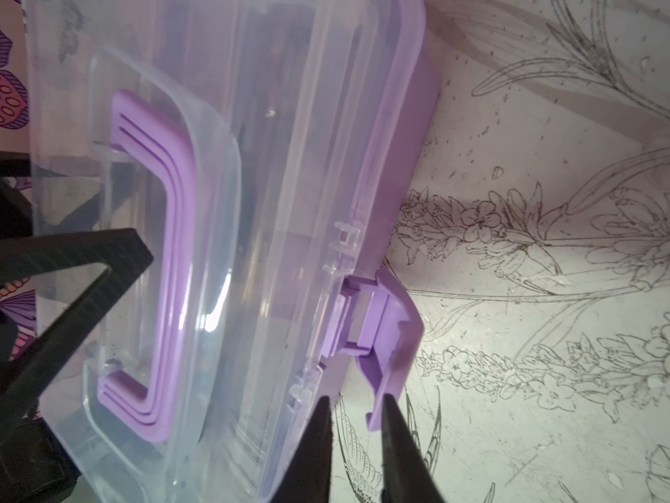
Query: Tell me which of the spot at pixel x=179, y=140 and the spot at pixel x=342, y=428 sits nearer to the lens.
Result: the spot at pixel x=179, y=140
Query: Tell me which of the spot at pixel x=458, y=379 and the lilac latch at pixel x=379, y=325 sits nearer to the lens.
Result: the lilac latch at pixel x=379, y=325
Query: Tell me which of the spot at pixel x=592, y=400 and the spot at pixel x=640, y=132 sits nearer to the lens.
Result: the spot at pixel x=640, y=132
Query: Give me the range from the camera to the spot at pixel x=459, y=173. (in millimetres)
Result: about 164 mm
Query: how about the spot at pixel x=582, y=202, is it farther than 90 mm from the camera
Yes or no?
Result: yes
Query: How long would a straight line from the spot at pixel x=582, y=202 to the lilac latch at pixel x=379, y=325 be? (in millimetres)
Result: about 116 mm
